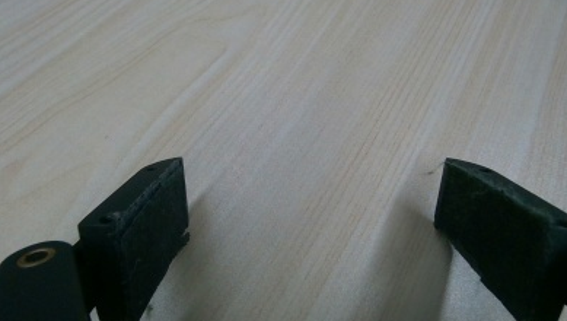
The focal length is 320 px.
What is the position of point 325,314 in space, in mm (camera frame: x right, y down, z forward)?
(12, 44, 91)

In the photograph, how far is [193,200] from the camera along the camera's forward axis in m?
0.106

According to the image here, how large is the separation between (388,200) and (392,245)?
0.59 inches

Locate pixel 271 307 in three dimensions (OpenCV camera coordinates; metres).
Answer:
(-0.003, 0.042, 0.091)

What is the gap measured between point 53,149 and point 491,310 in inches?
6.06

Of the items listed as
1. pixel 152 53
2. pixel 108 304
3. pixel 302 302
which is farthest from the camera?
pixel 152 53

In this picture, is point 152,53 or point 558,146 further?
point 152,53

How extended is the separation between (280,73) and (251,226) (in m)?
0.065

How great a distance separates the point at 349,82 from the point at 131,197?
0.095 metres

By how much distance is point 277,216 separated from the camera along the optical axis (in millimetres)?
104

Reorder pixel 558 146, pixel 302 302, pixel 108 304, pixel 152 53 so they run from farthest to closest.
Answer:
pixel 152 53
pixel 558 146
pixel 302 302
pixel 108 304

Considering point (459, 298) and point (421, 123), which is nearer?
point (459, 298)

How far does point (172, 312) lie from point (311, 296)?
40mm

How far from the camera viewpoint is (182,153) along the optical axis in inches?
4.50

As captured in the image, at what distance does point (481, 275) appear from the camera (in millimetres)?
76

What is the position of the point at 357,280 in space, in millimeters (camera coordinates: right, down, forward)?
(22, 36, 95)

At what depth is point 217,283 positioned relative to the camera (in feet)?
0.309

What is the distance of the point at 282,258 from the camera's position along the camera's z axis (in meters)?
0.098

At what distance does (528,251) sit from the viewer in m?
0.064

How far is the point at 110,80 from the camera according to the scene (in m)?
0.130

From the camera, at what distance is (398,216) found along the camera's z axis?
0.104 m

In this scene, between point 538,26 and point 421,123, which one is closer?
point 421,123
